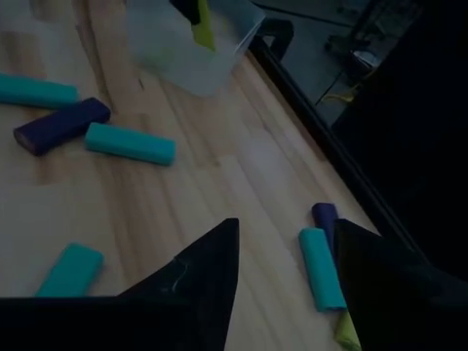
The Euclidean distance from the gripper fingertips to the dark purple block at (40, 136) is 23.8 cm.
